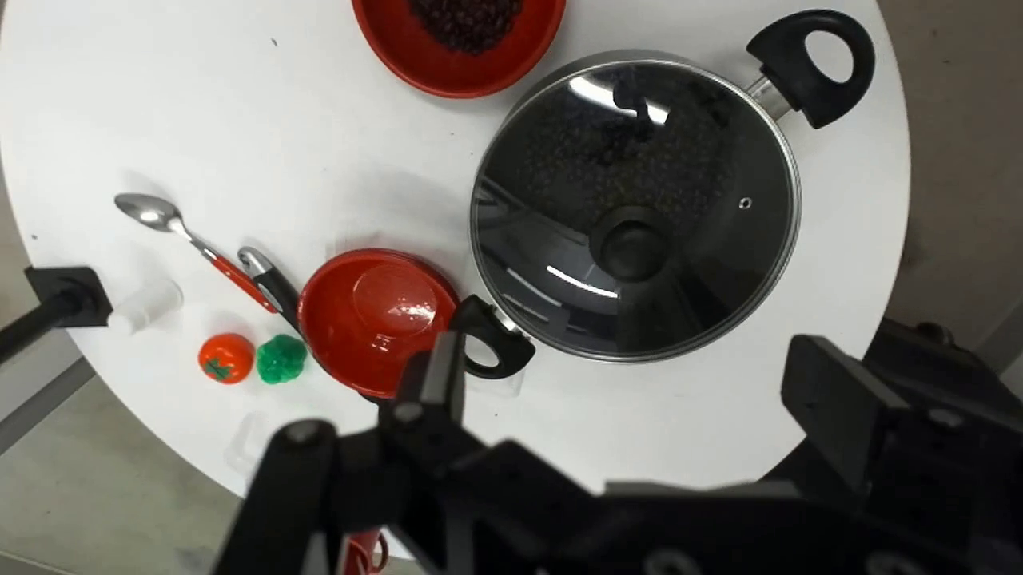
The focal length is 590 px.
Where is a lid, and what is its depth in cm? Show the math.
Pixel: (687, 287)
Opposite edges: (493, 140), (777, 282)
Span in the image = √((777 − 493)² + (282 − 140)²) = 318 px
Actual span ≈ 24.7 cm
Distance from the camera = focal length × actual span / span in the image = 590 × 24.7 / 318 = 45.8 cm
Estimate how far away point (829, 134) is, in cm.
50.6
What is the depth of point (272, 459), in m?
0.101
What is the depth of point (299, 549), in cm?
8.2
